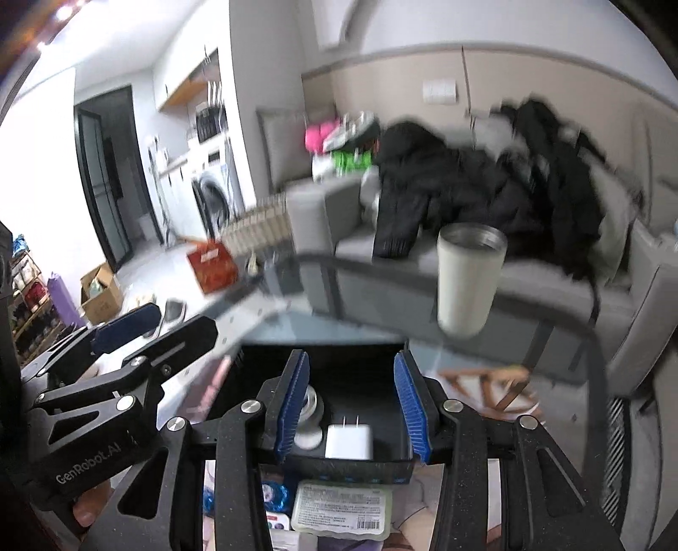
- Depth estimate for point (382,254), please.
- 27.7 inches
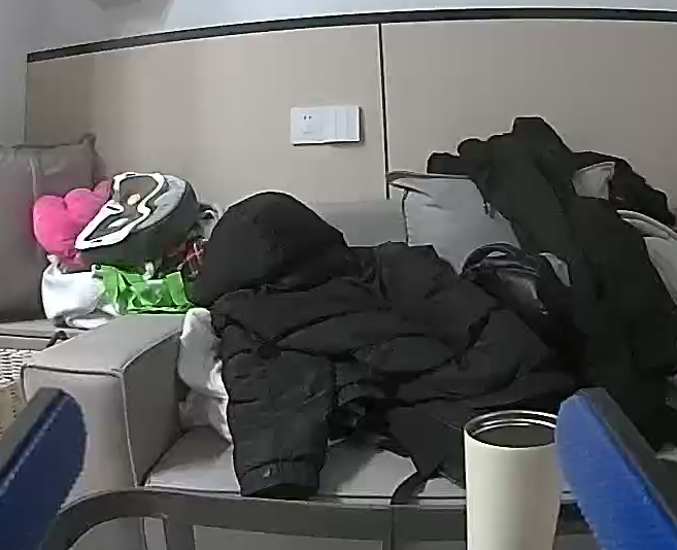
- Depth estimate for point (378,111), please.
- 58.4 inches
